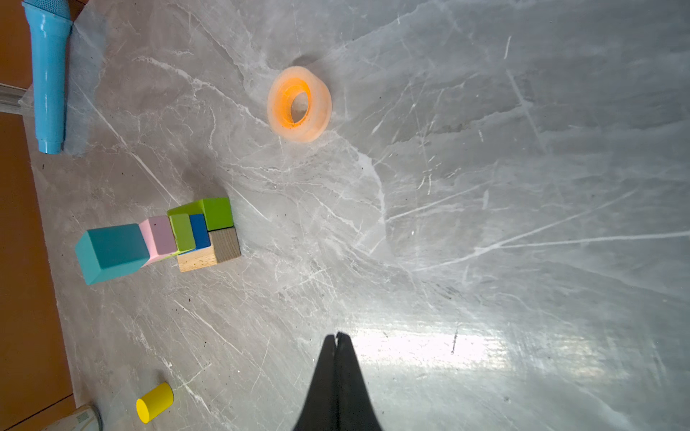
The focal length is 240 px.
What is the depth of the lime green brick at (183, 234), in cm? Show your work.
Real size ≈ 3.1 cm
Edges: (178, 214), (187, 251)
Size in pixels = √((187 − 178)² + (251 − 214)²) = 38 px
Depth = focal length × real size ÷ size in pixels = 240 × 3.1 ÷ 38 = 19.6 cm
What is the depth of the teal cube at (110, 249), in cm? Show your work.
Real size ≈ 3.5 cm
Edges: (105, 228), (118, 276)
Size in pixels = √((118 − 105)² + (276 − 228)²) = 50 px
Depth = focal length × real size ÷ size in pixels = 240 × 3.5 ÷ 50 = 16.8 cm
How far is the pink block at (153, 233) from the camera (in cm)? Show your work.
Real size ≈ 3.2 cm
Edges: (149, 218), (161, 259)
Size in pixels = √((161 − 149)² + (259 − 218)²) = 43 px
Depth = focal length × real size ÷ size in pixels = 240 × 3.2 ÷ 43 = 17.9 cm
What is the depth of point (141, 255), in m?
0.186
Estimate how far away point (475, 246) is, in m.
0.156
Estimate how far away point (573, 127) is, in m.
0.131
